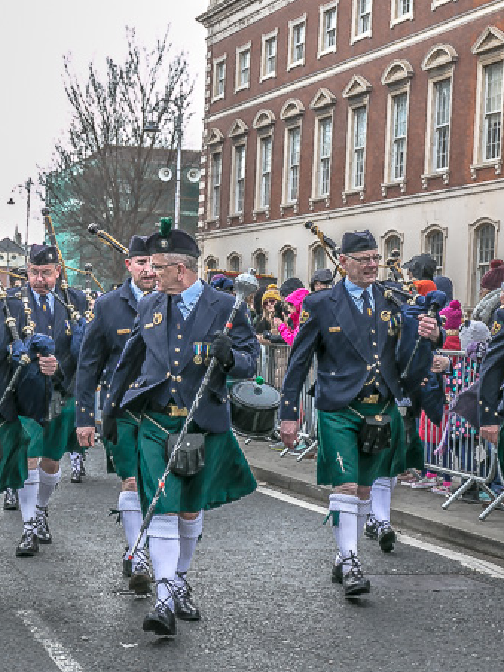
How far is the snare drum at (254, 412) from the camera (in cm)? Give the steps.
Edges: (253, 380), (253, 437)
Real span ~ 33.8 cm
Span in pixels = 437 - 380 = 57 px
Focal length ~ 1380 px
Distance from the camera = focal length * real span / span in pixels = 1380 * 33.8 / 57 = 818.3 cm
